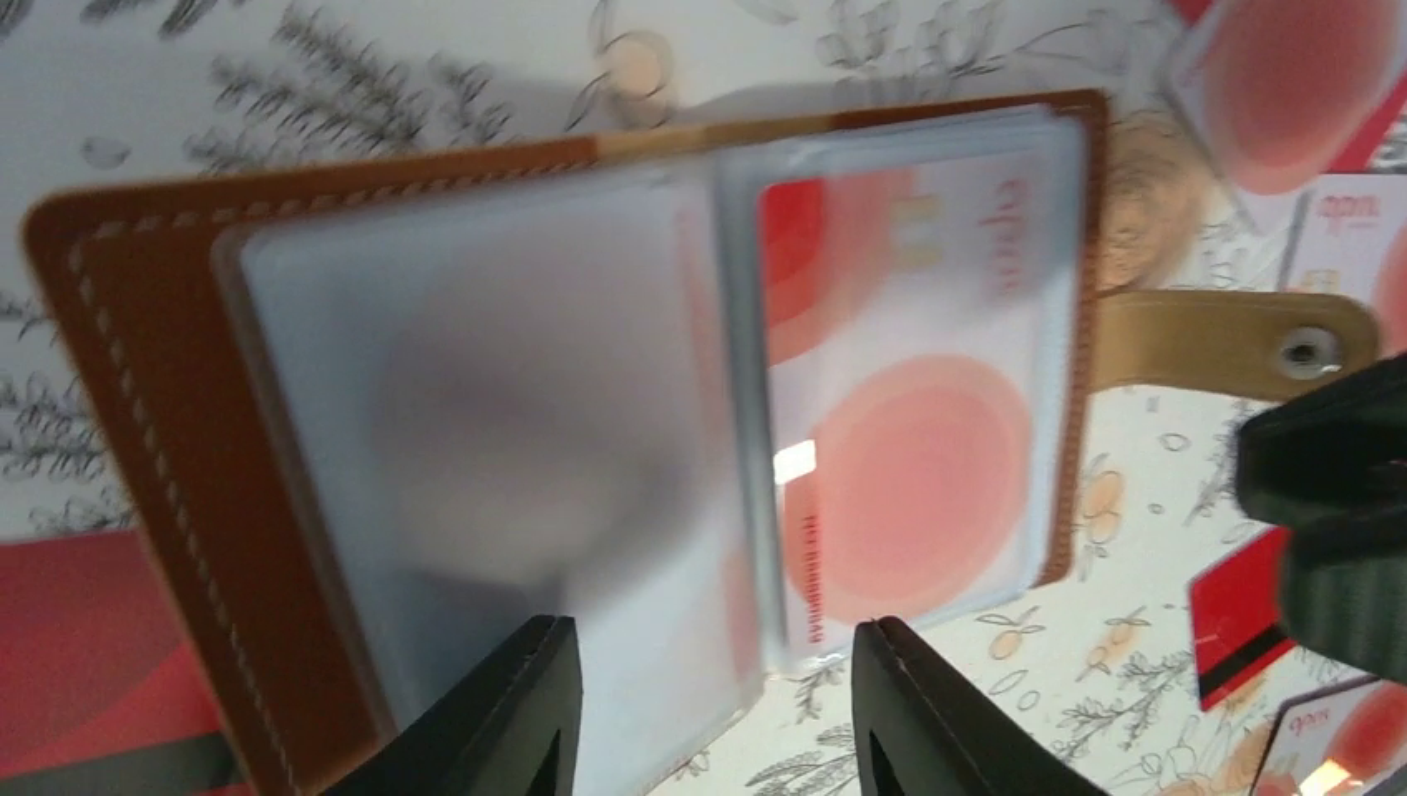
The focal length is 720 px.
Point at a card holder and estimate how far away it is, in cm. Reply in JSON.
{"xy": [251, 360], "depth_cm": 7.6}
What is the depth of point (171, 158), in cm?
8.9
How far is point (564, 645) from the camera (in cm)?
8.7
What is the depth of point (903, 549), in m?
0.13
